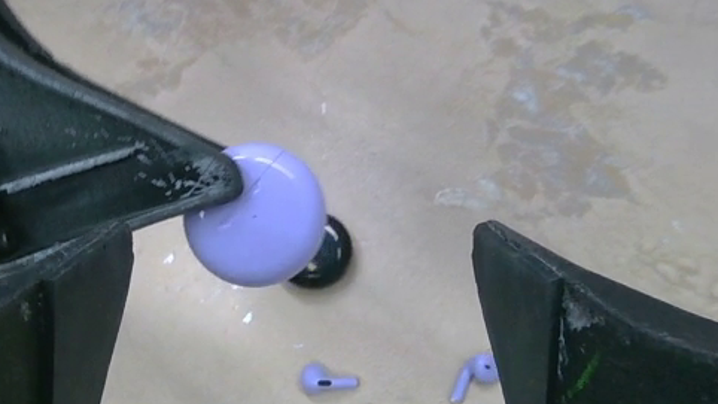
How should I move, left or right, to get my gripper in line with the pale lilac earbud at (480, 368)? right
The pale lilac earbud at (480, 368): still ahead of the fingertips after they advance 5.1 centimeters in the direction they face? Reply YES or NO. NO
